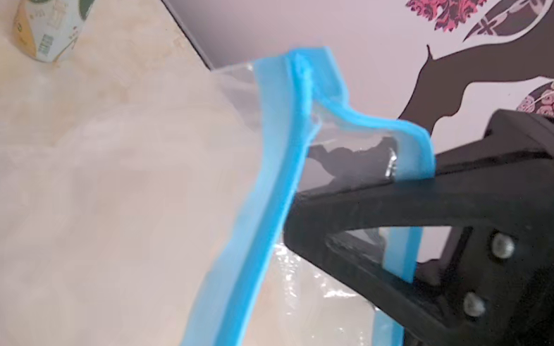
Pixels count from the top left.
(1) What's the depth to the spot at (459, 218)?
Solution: 15.1 centimetres
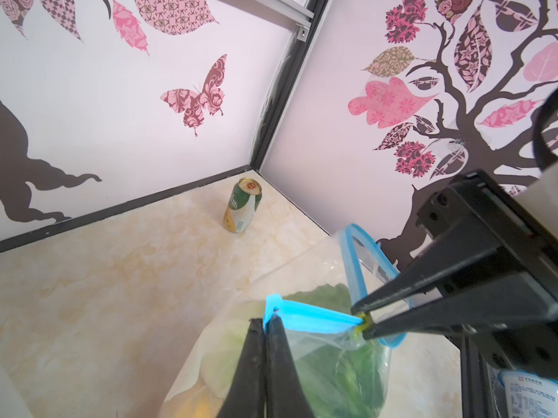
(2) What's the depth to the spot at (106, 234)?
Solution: 41.4 centimetres
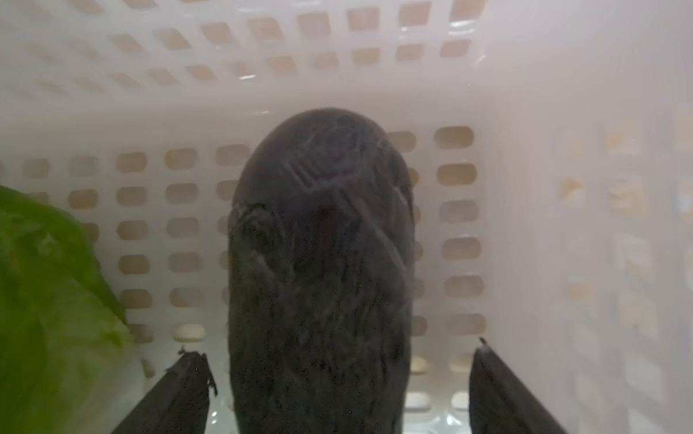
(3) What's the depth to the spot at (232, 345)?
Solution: 7.9 centimetres
